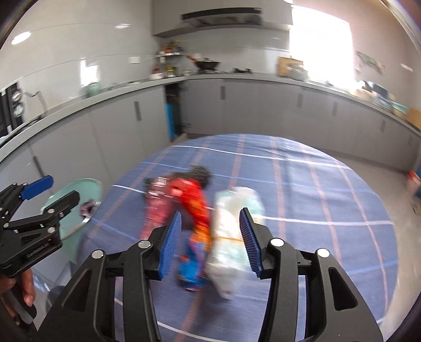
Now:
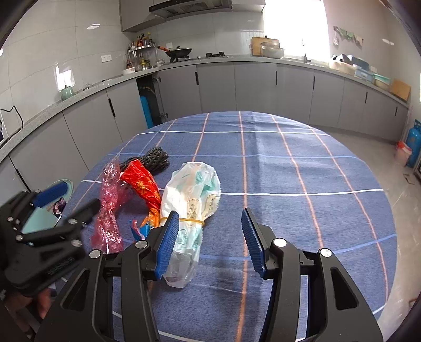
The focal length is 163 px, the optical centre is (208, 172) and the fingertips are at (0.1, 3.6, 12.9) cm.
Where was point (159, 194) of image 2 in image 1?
[207, 213]
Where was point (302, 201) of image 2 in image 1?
[326, 228]
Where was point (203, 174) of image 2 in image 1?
[250, 199]
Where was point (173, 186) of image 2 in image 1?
[225, 208]
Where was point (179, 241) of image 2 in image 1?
[232, 258]
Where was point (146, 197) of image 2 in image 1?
[195, 215]
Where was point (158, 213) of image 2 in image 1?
[207, 231]
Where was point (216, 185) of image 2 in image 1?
[260, 210]
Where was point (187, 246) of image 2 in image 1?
[241, 263]
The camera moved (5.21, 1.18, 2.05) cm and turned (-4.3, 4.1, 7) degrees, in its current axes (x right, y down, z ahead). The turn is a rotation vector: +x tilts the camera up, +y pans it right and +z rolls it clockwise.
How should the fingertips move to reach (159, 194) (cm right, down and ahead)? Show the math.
Match in image 1: (207, 213)
Lens distortion: small
Without the rotation = (207, 213) rotated by (4.3, -4.1, -7) degrees = (200, 201)
Shift in x = 200 − 159 = 41 px
Pixels from centre = 200 − 208 = -8 px
Depth = (focal length × move right − pixels from centre × move ahead) ÷ shift = (163 × 5.21 − (-8) × 2.05) ÷ 41 = (849.23 − (-16.4)) ÷ 41 = 865.63 ÷ 41 = 21.1 cm
Right of the camera ≈ -6.6 cm
Down from the camera ≈ 3.0 cm
From the fingertips = (right, down, depth) − fingertips = (-6.6, 3.0, 21.1) − (0.1, 3.6, 12.9) = (-6.7, -0.6, 8.2) cm
Between the fingers? no
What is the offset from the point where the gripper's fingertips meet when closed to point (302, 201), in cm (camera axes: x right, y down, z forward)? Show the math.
Match in image 1: (326, 228)
Lens distortion: too large to triangulate
Depth ≈ 18.8 cm
Right of the camera ≈ 12.5 cm
Down from the camera ≈ 3.8 cm
From the fingertips = (right, down, depth) − fingertips = (12.5, 3.8, 18.8) − (0.1, 3.6, 12.9) = (12.4, 0.2, 5.9) cm
Between the fingers? no
